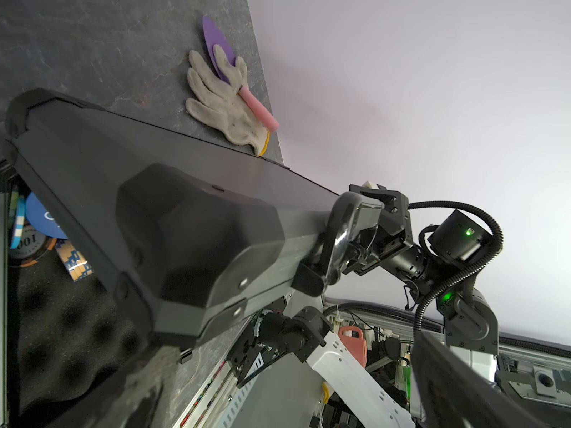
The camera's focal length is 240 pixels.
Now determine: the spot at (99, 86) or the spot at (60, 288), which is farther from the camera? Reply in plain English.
The spot at (99, 86) lies farther out.
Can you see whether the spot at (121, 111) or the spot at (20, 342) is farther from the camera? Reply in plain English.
The spot at (121, 111), by depth.
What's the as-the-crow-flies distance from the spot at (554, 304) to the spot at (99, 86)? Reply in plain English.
They're about 95.3 centimetres apart.
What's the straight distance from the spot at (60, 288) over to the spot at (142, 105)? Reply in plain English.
About 21.8 centimetres apart.
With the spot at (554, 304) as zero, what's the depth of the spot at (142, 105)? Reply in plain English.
-23.9 centimetres, approximately.
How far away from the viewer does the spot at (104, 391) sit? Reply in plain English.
Depth: 6.7 centimetres.
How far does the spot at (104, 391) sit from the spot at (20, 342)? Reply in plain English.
The distance is about 22.3 centimetres.
